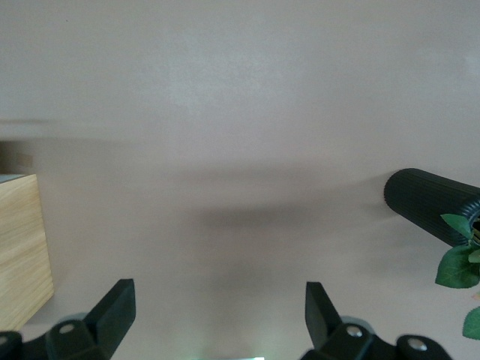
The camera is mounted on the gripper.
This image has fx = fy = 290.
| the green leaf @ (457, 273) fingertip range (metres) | 0.33 |
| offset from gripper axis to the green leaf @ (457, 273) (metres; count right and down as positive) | 0.27, 0.07 |
